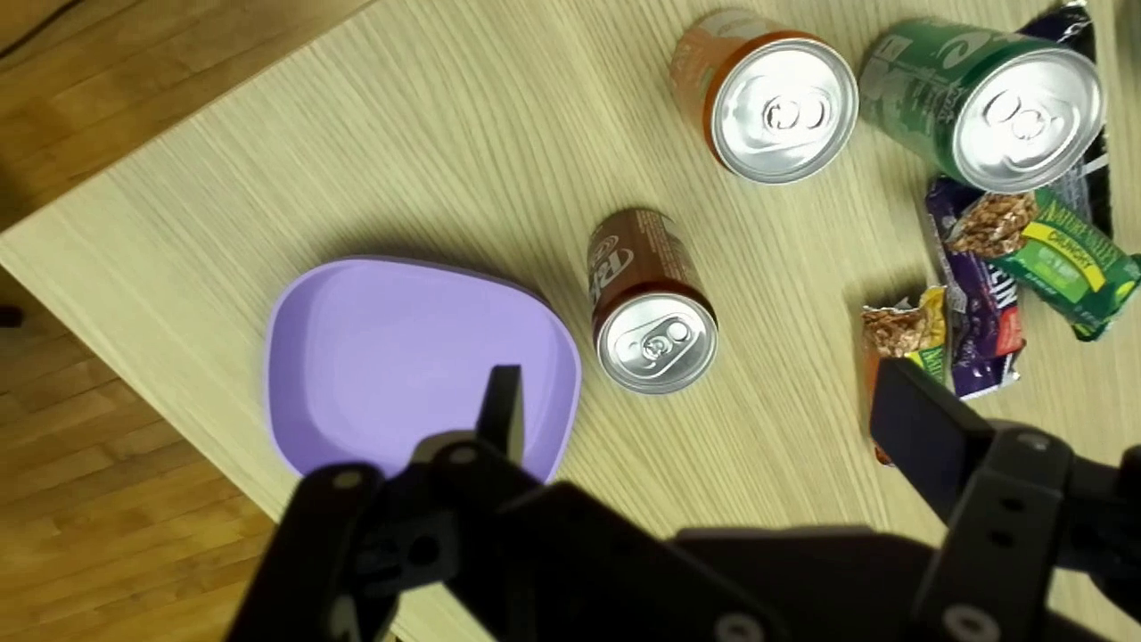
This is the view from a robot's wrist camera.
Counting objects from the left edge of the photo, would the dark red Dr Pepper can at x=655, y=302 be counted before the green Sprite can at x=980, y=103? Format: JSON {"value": "yes"}
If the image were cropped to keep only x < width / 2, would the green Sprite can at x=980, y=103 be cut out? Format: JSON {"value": "yes"}
